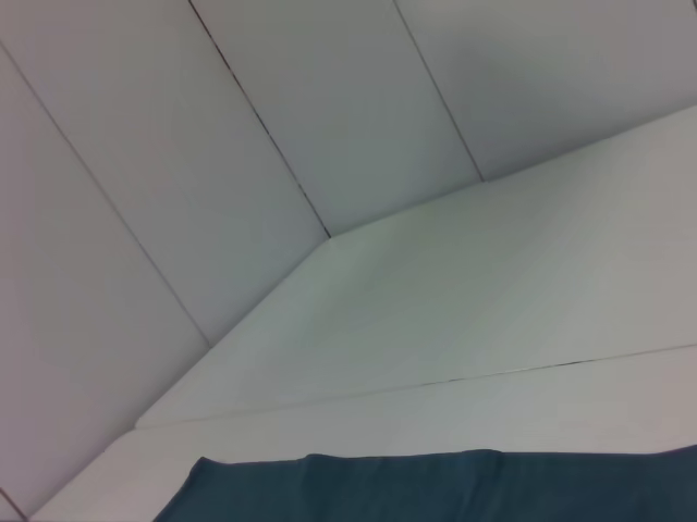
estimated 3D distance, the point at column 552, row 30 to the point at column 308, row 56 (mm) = 448
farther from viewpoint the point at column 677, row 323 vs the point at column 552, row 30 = point at column 552, row 30
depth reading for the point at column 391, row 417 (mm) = 609
